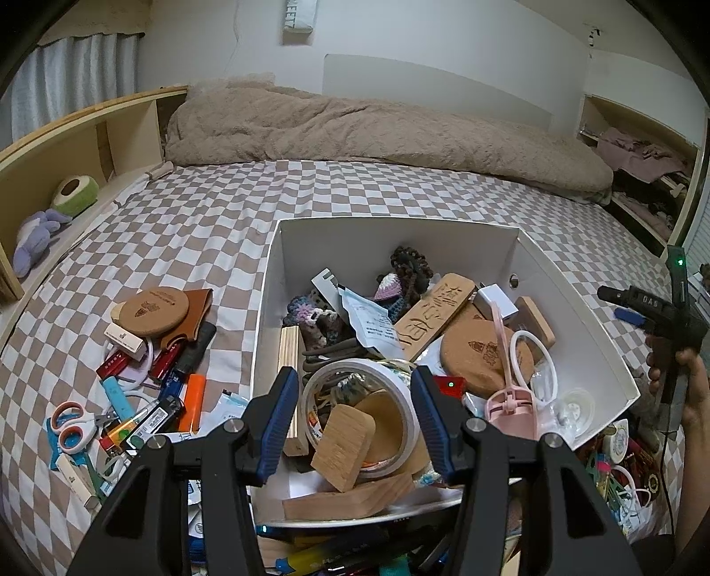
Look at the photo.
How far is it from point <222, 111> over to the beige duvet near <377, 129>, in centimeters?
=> 52.6 centimeters
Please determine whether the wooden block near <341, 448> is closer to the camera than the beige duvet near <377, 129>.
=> yes
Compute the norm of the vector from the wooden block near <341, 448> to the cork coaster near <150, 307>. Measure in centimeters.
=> 27.3 centimeters
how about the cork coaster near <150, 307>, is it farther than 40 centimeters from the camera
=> no
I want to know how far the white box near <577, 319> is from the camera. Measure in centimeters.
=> 21.5 centimeters
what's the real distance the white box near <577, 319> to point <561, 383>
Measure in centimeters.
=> 7.4 centimeters
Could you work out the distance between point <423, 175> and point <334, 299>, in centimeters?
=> 65.5 centimeters
